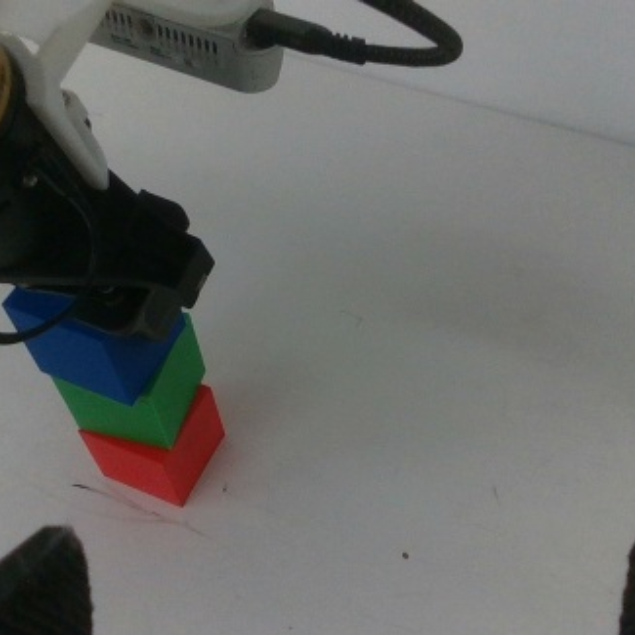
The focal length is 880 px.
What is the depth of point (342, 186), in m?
0.616
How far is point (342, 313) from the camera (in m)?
0.549
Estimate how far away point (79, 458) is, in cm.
50.3
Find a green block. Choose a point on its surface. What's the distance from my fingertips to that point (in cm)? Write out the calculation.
Where the fingertips would meet: at (352, 594), depth: about 11.9 cm
Green block: at (147, 421), depth: about 41.7 cm
Forward = object depth - fingertip depth = 41.7 - 11.9 = 29.8 cm
Right of the fingertips: about -7.8 cm
Down from the fingertips: about -0.2 cm
Distance = sqrt(forward^2 + right^2 + down^2) = sqrt(29.8^2 + (-7.8)^2 + (-0.2)^2) = 30.8 cm
